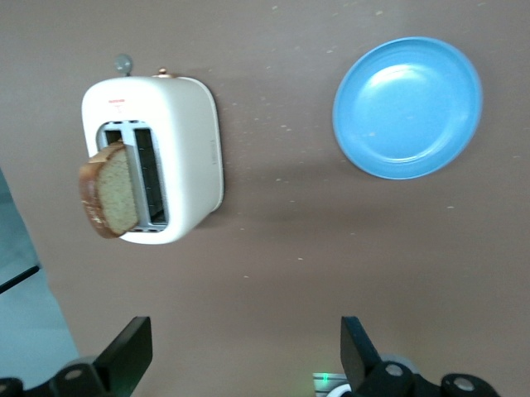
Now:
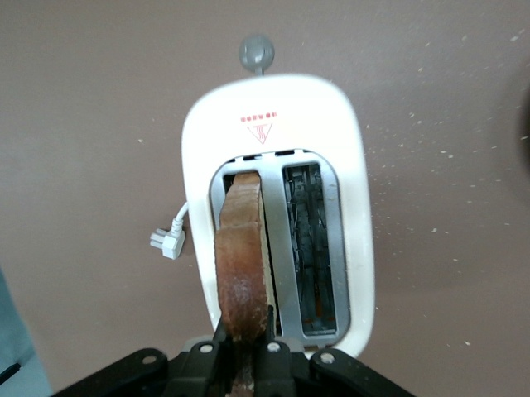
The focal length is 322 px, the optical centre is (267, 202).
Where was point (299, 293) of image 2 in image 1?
[147, 199]
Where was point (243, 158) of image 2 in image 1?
[113, 122]
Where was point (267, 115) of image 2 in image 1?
[120, 100]
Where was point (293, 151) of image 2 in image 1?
[137, 121]
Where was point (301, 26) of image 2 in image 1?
[191, 29]
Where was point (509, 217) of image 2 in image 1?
[327, 175]
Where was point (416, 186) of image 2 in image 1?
[267, 148]
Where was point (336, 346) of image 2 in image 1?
[162, 231]
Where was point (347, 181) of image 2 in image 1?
[164, 140]
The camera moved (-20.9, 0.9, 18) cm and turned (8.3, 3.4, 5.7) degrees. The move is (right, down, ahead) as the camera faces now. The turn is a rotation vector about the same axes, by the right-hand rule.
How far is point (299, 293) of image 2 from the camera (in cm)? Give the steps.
Match in image 1: (147, 199)
Lens distortion: small
Corrected for the turn = (147, 199) rotated by (-8.3, -3.4, -5.7) degrees = (126, 260)
Shift in x = 126 - 299 = -173 px
Pixels from centre = 126 - 267 = -141 px
Depth = (focal length · move right - pixels from centre · move ahead) / shift = (322 · (-20.9) - (-141) · 18) / (-173) = (-6729.8 - (-2538)) / (-173) = -4191.8 / (-173) = 24.2 cm
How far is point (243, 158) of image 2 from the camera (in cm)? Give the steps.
Match in image 1: (113, 122)
Lens distortion: small
Corrected for the turn = (113, 122) rotated by (-8.3, -3.4, -5.7) degrees = (88, 185)
Shift in x = 88 - 243 = -155 px
Pixels from centre = 88 - 267 = -179 px
Depth = (focal length · move right - pixels from centre · move ahead) / shift = (322 · (-20.9) - (-179) · 18) / (-155) = (-6729.8 - (-3222)) / (-155) = -3507.8 / (-155) = 22.6 cm
